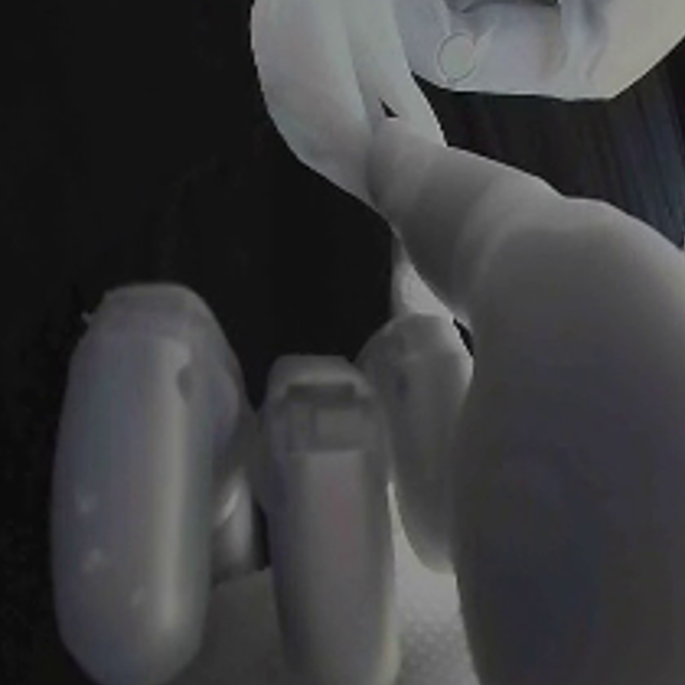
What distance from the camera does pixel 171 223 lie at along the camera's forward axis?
53.7 cm

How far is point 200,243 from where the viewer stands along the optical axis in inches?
21.89

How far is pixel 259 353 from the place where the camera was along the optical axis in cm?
58.8

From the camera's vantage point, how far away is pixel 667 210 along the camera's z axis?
153.9 centimetres

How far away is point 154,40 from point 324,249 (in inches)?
12.92

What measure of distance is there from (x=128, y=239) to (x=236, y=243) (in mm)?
138

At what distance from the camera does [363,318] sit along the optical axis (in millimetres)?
680

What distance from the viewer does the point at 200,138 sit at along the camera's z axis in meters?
0.555

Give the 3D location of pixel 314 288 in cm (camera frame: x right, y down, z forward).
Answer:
(-4.0, -6.0, 63.9)

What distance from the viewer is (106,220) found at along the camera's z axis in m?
0.498

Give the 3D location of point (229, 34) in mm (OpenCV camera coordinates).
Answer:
(-177, -332, 566)

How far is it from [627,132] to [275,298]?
1.456 m

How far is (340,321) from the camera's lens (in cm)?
65.9

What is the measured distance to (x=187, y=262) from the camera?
547 millimetres

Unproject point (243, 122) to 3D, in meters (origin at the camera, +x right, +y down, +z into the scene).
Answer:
(-0.146, -0.234, 0.585)
